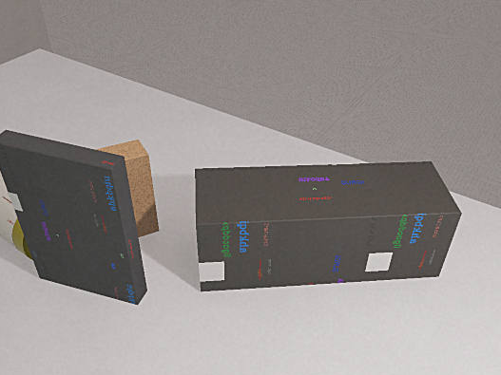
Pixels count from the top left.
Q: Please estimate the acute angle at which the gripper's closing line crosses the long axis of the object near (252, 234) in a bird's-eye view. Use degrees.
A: 8°
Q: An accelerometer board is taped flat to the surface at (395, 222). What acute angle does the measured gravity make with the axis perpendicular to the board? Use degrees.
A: 90°
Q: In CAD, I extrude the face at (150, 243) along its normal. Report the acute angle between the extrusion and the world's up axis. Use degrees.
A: 0°
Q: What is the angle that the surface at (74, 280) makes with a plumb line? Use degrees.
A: 0°
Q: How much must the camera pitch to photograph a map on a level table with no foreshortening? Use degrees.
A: 53°
